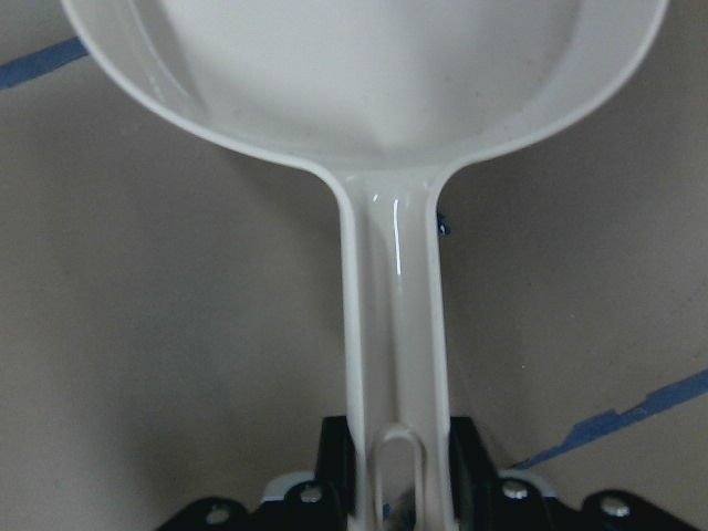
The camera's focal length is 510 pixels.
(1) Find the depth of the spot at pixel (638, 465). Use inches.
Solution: approx. 9.3 in
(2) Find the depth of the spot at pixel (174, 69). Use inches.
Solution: approx. 8.3 in
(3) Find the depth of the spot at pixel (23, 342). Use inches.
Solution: approx. 8.7 in
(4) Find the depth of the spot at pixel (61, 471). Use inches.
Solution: approx. 8.8 in
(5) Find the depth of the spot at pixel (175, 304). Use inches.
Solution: approx. 8.8 in
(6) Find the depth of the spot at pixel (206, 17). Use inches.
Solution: approx. 8.3 in
